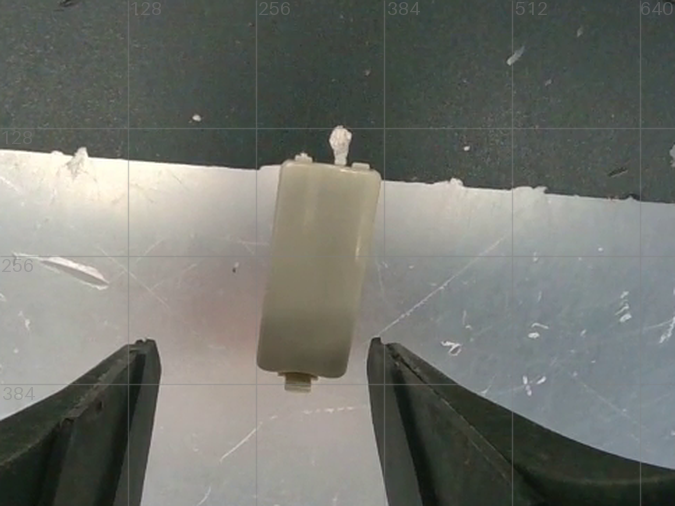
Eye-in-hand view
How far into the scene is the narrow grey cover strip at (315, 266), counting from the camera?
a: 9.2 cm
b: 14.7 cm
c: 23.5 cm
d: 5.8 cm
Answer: b
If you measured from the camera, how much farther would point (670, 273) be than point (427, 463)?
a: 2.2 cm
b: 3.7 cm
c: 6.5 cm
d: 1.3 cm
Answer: c
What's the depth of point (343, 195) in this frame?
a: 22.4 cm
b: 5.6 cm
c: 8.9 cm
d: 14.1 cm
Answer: d
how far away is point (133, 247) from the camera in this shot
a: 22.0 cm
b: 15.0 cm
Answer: b
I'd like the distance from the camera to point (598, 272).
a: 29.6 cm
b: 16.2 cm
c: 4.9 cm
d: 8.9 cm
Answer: b
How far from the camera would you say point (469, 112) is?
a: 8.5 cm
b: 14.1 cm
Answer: b
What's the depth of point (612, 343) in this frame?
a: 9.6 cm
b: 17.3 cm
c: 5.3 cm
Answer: b
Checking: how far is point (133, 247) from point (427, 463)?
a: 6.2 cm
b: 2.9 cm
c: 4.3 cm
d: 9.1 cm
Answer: d
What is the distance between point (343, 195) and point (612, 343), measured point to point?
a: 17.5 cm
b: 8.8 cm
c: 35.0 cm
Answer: b
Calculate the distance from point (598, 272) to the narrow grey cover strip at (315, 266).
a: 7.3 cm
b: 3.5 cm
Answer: a
